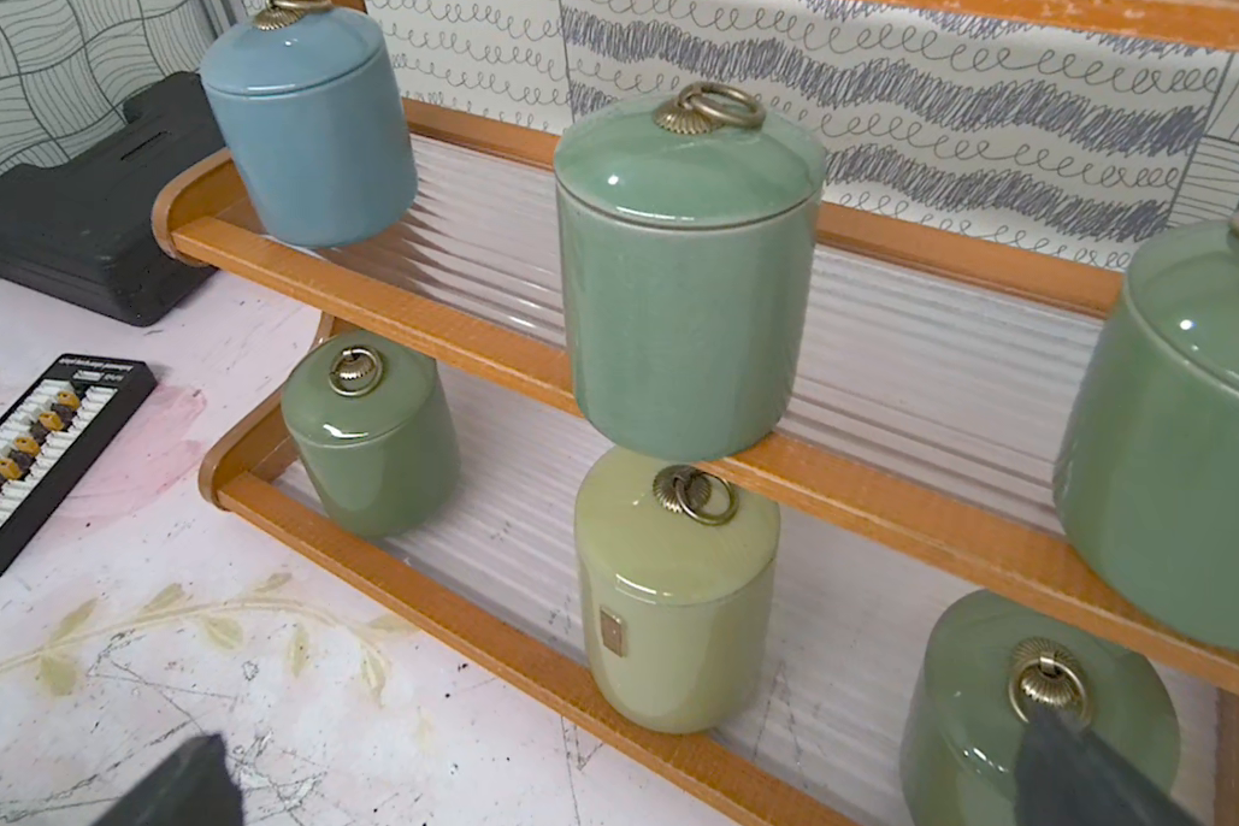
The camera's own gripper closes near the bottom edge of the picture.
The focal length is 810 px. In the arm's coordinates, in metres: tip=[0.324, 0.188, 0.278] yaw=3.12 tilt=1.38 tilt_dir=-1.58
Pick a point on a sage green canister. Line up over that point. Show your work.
Sage green canister: pixel (364, 408)
Spot straight below the gripper: below the picture
Gap right in the picture ≈ -0.129 m
Gap up in the picture ≈ 0.224 m
Picture right, in the arm's axes = (cos(yaw), sin(yaw)) = (cos(3.12), sin(3.12)) = (-1.000, 0.022)
Picture up, in the arm's axes = (-sin(yaw), cos(yaw)) = (-0.022, -1.000)
Move = gap right · picture right + gap up · picture up = -0.129 · (-1.000, 0.022) + 0.224 · (-0.022, -1.000) = (0.124, -0.227) m
Goal = tip + move = (0.324, 0.188) + (0.124, -0.227) = (0.448, -0.039) m
Length of the move = √(0.124² + (-0.227)²) = 0.259 m
Lined up before the move (within 0.02 m)? 0.259 ≥ 0.02, so no
